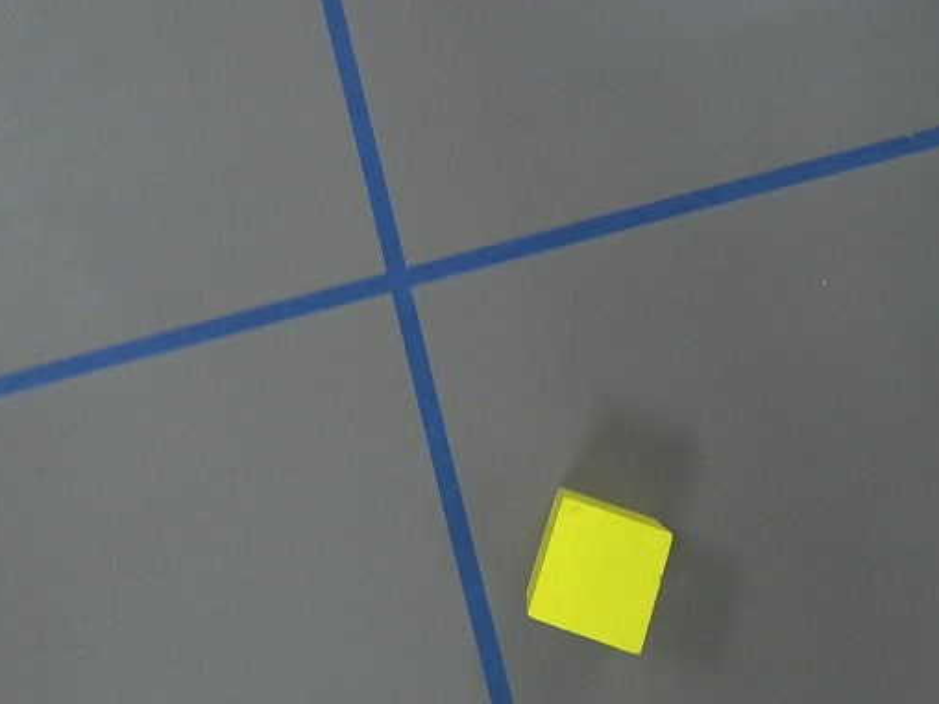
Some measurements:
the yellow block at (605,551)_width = 2.0 in
